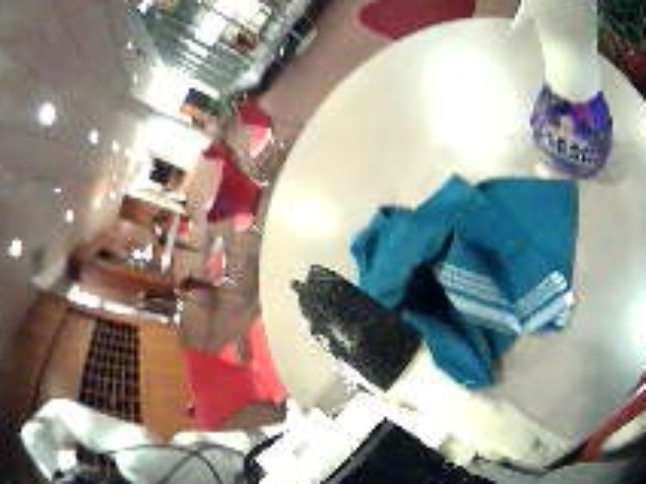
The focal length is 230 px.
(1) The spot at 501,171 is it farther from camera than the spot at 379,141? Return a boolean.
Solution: False
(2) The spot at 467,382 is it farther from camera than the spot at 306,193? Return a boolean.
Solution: False
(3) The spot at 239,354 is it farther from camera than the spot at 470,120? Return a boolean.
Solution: True
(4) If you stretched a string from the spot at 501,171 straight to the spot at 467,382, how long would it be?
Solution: 28.3 centimeters.
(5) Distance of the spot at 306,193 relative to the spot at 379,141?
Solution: 25.8 centimeters.
